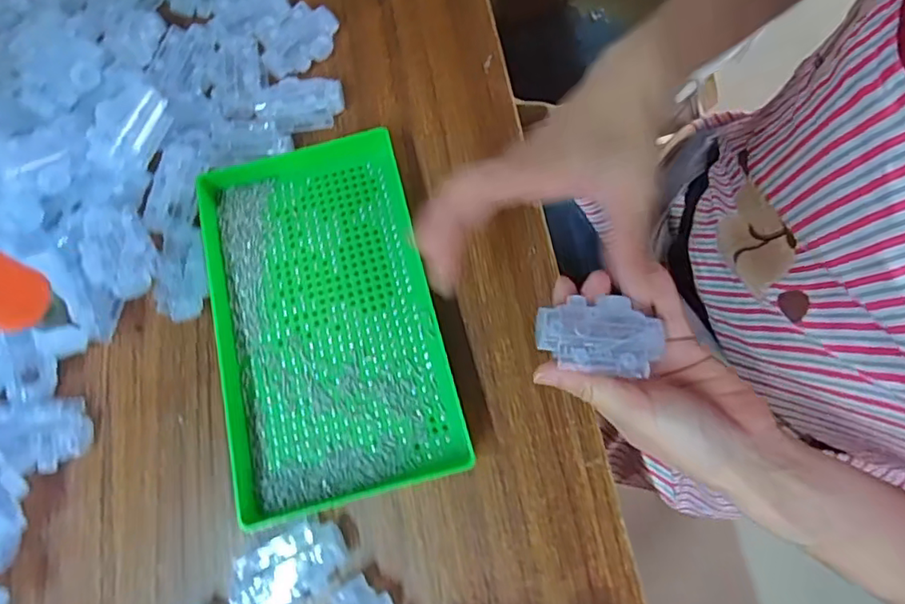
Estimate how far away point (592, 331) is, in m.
0.320
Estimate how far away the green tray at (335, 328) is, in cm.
39.9
